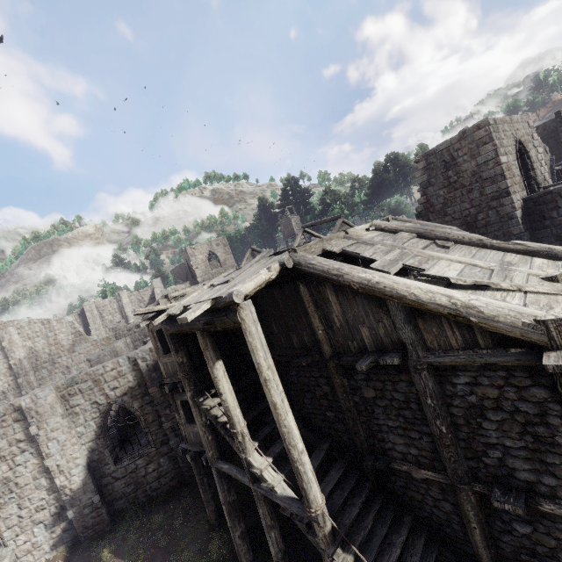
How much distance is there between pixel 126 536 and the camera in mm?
12844

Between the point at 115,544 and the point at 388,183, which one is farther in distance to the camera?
the point at 388,183

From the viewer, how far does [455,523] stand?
21.5 feet

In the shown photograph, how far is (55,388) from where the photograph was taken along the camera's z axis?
13430mm

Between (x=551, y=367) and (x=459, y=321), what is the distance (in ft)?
4.94

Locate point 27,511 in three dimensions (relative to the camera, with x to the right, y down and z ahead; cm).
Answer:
(-1161, 1056, 1288)

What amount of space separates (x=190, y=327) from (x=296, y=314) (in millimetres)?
3134

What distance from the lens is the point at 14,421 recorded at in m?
12.9

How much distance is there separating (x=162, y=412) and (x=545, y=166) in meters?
26.5

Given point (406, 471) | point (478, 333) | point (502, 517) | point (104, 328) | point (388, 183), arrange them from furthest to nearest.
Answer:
point (388, 183) > point (104, 328) > point (406, 471) > point (502, 517) > point (478, 333)

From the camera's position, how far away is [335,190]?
235ft

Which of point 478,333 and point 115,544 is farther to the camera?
point 115,544

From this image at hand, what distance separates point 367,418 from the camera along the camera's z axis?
24.9ft

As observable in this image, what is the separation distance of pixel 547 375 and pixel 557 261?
4636mm

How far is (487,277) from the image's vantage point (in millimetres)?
6523

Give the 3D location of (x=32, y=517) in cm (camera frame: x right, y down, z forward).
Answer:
(-1144, 1088, 1291)

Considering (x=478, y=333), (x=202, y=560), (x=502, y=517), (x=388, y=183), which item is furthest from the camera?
(x=388, y=183)

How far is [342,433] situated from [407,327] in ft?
14.1

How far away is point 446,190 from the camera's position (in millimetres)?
17047

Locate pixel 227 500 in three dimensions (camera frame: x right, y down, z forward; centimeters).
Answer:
(-186, 766, 983)

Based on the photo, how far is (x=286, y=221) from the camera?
193 feet

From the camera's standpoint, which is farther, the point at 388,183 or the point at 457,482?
the point at 388,183

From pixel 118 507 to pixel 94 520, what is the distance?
1.03m
